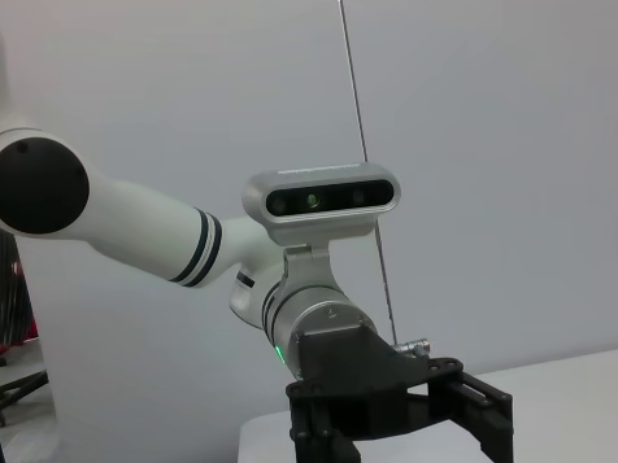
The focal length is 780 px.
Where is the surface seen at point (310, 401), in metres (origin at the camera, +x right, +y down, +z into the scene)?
(0.001, 0.088, 0.405)

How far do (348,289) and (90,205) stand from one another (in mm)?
423

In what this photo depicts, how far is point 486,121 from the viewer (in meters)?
0.870

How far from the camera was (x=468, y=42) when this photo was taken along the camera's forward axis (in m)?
0.858

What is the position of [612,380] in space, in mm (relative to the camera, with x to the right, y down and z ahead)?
(311, 153, 803)

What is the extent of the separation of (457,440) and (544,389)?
0.144 m

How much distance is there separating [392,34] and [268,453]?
1.497 ft

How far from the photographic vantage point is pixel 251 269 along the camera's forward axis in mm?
618

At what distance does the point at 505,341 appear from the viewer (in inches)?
35.55

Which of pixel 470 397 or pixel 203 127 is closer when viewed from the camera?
pixel 470 397

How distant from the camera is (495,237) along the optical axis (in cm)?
88.8

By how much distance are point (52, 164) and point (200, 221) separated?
0.124 meters

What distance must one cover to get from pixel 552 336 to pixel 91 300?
0.522 meters

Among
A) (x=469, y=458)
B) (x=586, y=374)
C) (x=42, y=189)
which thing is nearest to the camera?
(x=42, y=189)

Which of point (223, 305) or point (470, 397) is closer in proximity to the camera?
point (470, 397)

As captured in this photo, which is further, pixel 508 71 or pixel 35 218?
pixel 508 71

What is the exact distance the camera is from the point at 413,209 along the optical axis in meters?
0.878

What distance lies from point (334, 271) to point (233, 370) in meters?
0.158

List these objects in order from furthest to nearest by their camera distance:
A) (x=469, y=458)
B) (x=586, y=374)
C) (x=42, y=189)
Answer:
(x=586, y=374) → (x=469, y=458) → (x=42, y=189)

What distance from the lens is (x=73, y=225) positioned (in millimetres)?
514

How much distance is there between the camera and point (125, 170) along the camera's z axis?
85.5 cm

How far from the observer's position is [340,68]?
85.3 centimetres

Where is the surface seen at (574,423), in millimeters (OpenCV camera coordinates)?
(241, 175, 710)
